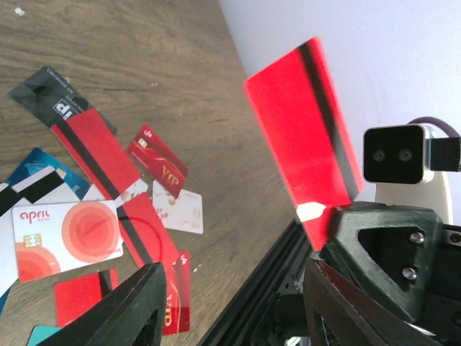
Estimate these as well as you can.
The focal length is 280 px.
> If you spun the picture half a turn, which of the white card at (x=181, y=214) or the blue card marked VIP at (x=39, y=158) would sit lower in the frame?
the blue card marked VIP
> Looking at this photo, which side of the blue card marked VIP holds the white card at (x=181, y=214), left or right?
right
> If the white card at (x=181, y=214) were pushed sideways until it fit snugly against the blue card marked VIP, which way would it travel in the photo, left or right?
left
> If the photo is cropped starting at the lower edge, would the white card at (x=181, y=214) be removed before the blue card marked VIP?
yes
